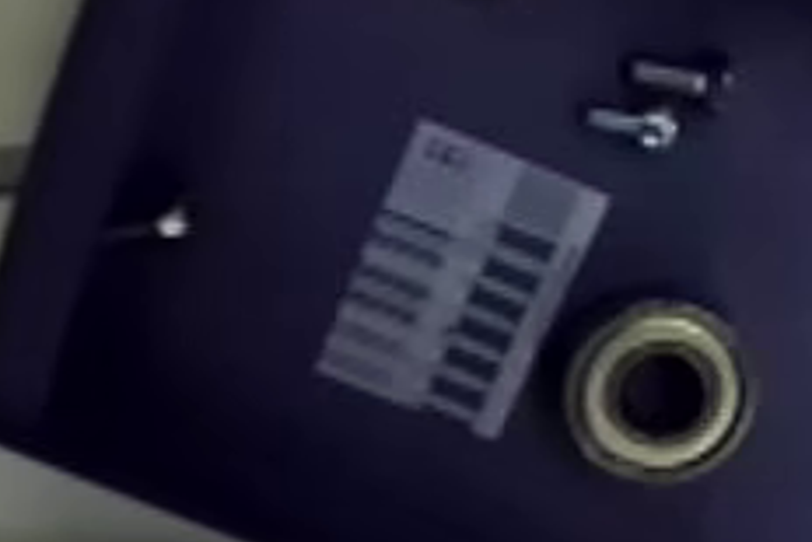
the white label camera range: 23.7 cm
estimated width of the white label: 3.6 cm
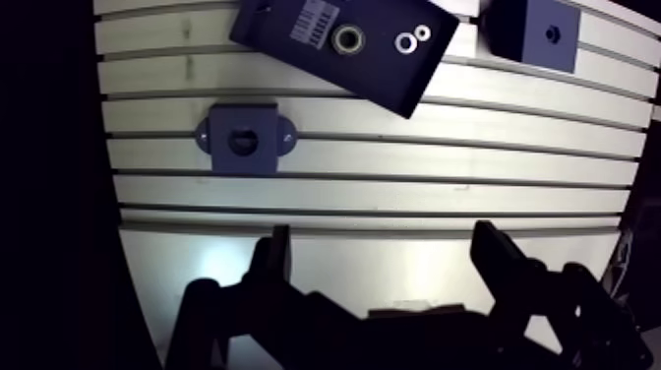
the counter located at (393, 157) camera range: 44.5 cm
estimated width of the bearing: 3.3 cm
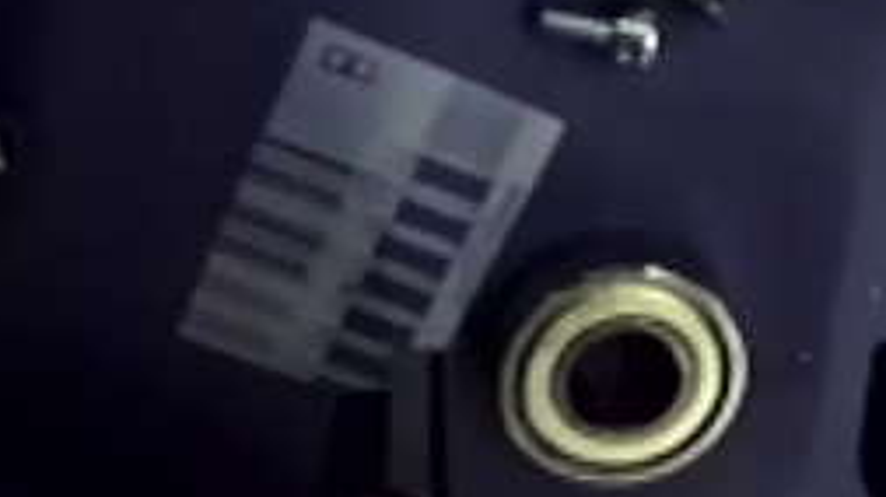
the bearing camera range: 18.5 cm
estimated width of the printed label: 3.6 cm
